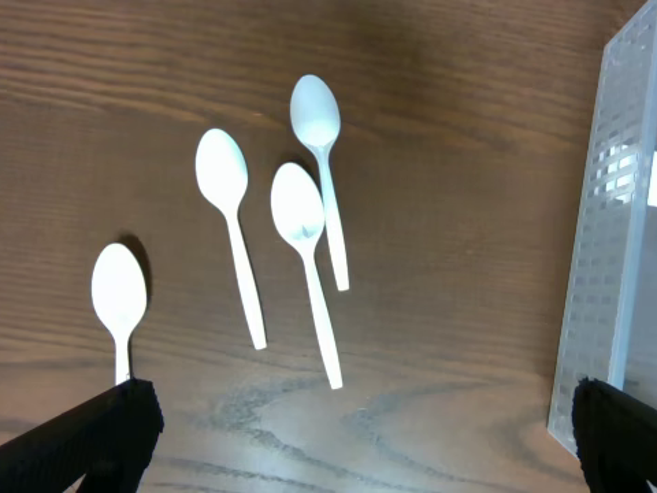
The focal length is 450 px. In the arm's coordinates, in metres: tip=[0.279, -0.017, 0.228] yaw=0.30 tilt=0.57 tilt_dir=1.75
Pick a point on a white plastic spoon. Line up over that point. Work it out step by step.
White plastic spoon: pixel (316, 122)
Where the gripper would land: (333, 325)
Gap right in the picture ≈ -0.015 m
Gap up in the picture ≈ 0.152 m
Picture right, in the arm's axes = (cos(yaw), sin(yaw)) = (cos(0.30), sin(0.30)) = (0.955, 0.296)
Picture up, in the arm's axes = (-sin(yaw), cos(yaw)) = (-0.296, 0.955)
Move = gap right × picture right + gap up × picture up = -0.015 × (0.955, 0.296) + 0.152 × (-0.296, 0.955) = (-0.059, 0.141) m
Goal = tip + move = (0.279, -0.017) + (-0.059, 0.141) = (0.220, 0.124) m
Distance to move = √((-0.059)² + 0.141²) = 0.153 m
Lined up already (within 0.02 m)? 0.153 ≥ 0.02, so no
